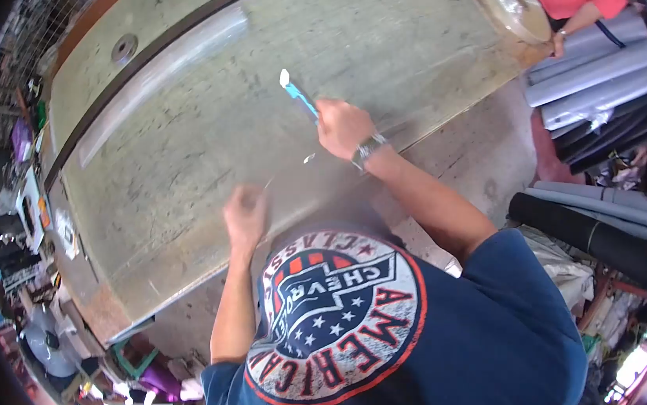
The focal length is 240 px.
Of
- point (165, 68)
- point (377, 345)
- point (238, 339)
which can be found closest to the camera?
point (377, 345)

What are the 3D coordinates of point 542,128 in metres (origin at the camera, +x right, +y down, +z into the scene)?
(1.815, -0.585, 1.313)

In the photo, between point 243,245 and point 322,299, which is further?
point 243,245

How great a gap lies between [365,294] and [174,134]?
0.52m

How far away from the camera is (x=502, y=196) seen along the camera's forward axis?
1396 millimetres

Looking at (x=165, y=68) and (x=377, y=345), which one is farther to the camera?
(x=165, y=68)

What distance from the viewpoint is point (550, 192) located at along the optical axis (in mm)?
1207

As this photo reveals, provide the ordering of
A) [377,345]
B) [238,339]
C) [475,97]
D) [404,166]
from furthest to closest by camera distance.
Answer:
[475,97] > [238,339] > [404,166] > [377,345]

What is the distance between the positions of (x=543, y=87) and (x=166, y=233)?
254.8 centimetres

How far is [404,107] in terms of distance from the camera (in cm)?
49.7

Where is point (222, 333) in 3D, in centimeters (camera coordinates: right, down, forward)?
(-18.4, 23.8, 36.4)

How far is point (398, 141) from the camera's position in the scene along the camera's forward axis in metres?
0.51

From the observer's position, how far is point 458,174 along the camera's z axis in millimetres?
1333

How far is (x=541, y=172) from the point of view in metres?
1.38

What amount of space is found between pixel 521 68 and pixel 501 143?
3.295 feet

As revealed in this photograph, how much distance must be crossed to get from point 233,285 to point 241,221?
116 mm

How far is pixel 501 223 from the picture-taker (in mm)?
1468

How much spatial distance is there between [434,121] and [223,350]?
661 mm

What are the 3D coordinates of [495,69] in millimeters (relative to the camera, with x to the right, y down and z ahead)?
(499, -380, 489)

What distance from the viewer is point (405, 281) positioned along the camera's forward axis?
0.24 m

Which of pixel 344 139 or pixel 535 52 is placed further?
pixel 535 52

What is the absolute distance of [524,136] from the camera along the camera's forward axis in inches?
52.54

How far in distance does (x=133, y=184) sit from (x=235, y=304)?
396 millimetres
